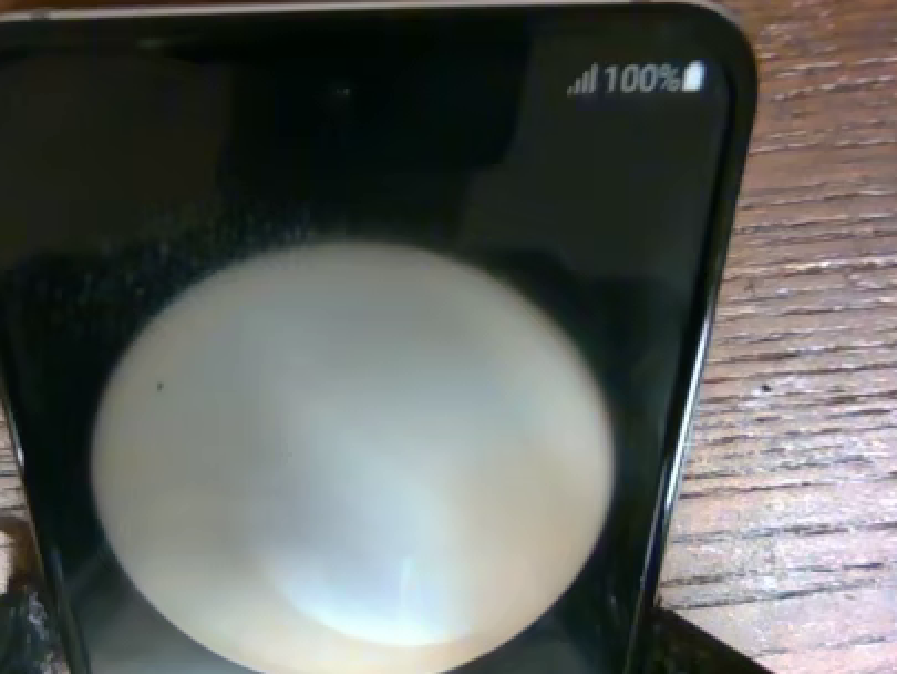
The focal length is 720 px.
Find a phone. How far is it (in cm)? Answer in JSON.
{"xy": [284, 189], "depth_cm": 6.7}
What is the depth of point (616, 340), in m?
0.074
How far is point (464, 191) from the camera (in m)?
0.067
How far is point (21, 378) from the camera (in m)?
0.075
